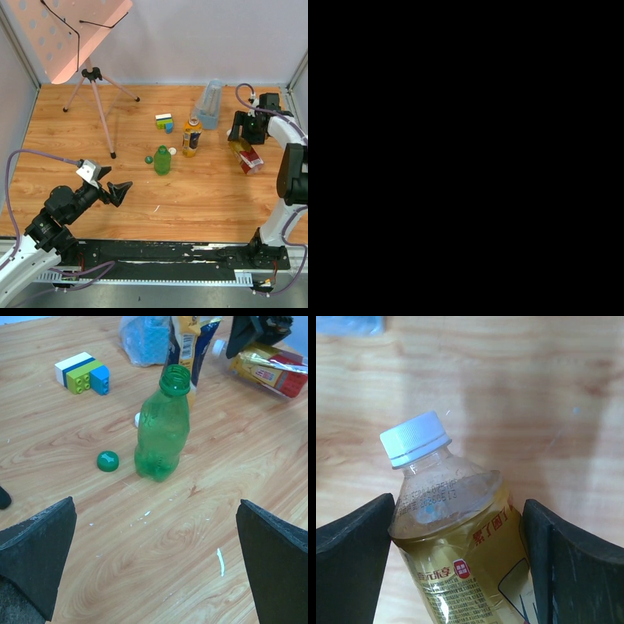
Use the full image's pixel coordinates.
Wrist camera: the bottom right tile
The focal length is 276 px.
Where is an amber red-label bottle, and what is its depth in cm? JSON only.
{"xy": [469, 547], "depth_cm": 11.8}
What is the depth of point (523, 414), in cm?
17.5
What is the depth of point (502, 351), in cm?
16.4
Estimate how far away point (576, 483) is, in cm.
18.2
